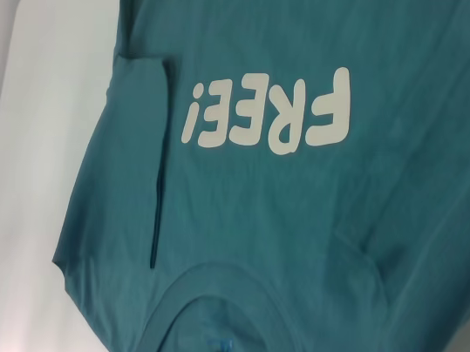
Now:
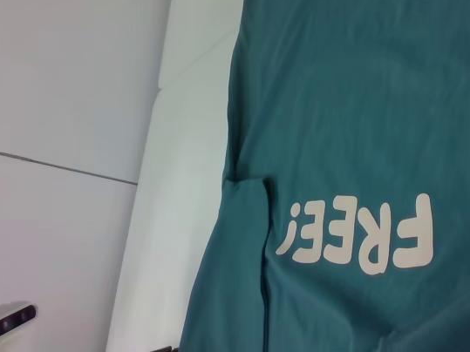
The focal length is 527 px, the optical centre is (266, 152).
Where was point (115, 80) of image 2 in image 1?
out of view
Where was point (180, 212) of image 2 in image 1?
[50, 140]
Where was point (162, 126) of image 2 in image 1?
[26, 40]
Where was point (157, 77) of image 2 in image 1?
out of view
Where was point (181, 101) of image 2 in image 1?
[49, 12]
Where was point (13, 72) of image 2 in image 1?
out of view
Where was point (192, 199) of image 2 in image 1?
[64, 128]
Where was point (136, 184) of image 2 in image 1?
out of view
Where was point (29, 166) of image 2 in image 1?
out of view
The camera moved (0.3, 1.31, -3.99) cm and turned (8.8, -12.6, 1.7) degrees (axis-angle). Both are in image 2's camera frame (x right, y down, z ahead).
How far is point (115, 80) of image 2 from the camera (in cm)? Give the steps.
Same point in image 1: out of view, so can't triangulate
Depth by eye ~ 99.2 cm
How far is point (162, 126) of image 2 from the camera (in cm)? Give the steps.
Same point in image 1: (26, 40)
Lens distortion: small
With the camera's turn undone = (26, 40) rotated by (-8.8, 12.6, -1.7) degrees = (157, 133)
Disparity in y = 133 - 126 = 7 px, too small to triangulate
Depth by eye ~ 91.9 cm
